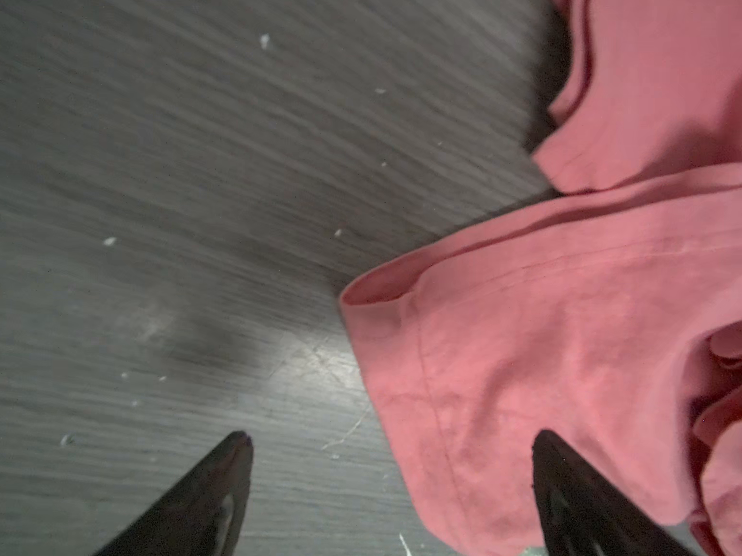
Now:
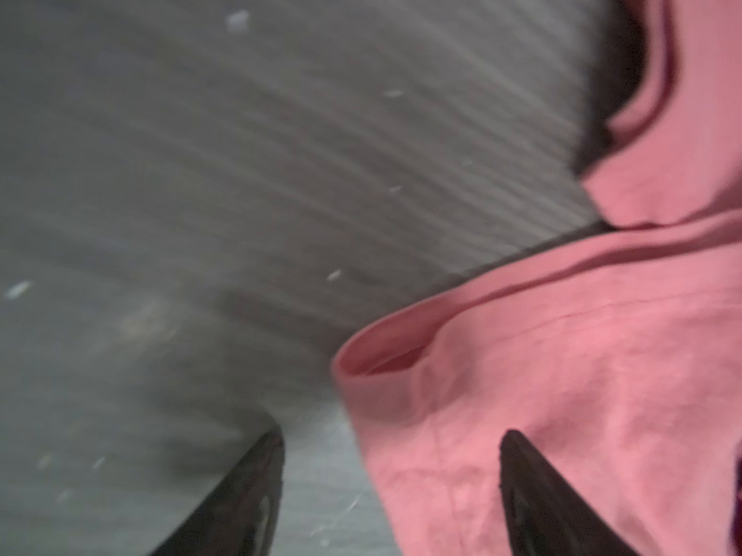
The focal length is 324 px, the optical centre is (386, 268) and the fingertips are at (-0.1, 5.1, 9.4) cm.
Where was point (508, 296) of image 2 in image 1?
[477, 250]
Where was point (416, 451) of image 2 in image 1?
[407, 378]
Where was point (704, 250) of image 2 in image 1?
[632, 208]
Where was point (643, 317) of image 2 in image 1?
[590, 267]
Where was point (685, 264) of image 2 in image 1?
[618, 221]
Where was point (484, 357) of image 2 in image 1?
[460, 301]
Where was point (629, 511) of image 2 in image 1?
[588, 433]
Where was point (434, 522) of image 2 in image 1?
[424, 439]
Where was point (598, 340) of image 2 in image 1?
[554, 288]
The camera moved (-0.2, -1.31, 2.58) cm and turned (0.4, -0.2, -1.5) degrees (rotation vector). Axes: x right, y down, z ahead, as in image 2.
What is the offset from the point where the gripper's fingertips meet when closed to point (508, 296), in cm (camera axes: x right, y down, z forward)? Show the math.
Same point in image 1: (477, 250)
Lens distortion: small
Without the rotation = (477, 250) rotated by (-0.4, 0.2, 1.5) degrees = (479, 255)
Shift in y = 255 − 296 = -41 px
Pixels from centre = 255 − 268 = -13 px
Depth = (focal length × move down − pixels from centre × move ahead) / shift = (324 × (-1.31) − (-13) × 2.58) / (-41) = (-424.44 − (-33.54)) / (-41) = -390.9 / (-41) = 9.5 cm
Right of the camera = (x − centre x) × depth / focal length = (508 − 386) × 9.5 / 324 = 3.6 cm
Down from the camera = (y − centre y) × depth / focal length = (296 − 268) × 9.5 / 324 = 0.8 cm
Offset = (right, down, depth) − fingertips = (3.6, 0.8, 9.5) − (-0.1, 5.1, 9.4) = (3.7, -4.3, 0.1) cm
Between the fingers? no
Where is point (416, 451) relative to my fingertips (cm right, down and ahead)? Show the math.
Same point in image 1: (407, 378)
Lens distortion: small
Without the rotation = (407, 378) rotated by (-0.4, 0.2, 1.5) degrees = (405, 381)
Shift in y = 381 − 451 = -70 px
Pixels from centre = 381 − 268 = 113 px
Depth = (focal length × move down − pixels from centre × move ahead) / shift = (324 × (-1.31) − 113 × 2.58) / (-70) = (-424.44 − 291.54) / (-70) = -715.98 / (-70) = 10.2 cm
Right of the camera ≈ 0.9 cm
Down from the camera ≈ 5.4 cm
Offset = (right, down, depth) − fingertips = (0.9, 5.4, 10.2) − (-0.1, 5.1, 9.4) = (1.0, 0.3, 0.8) cm
Between the fingers? maybe
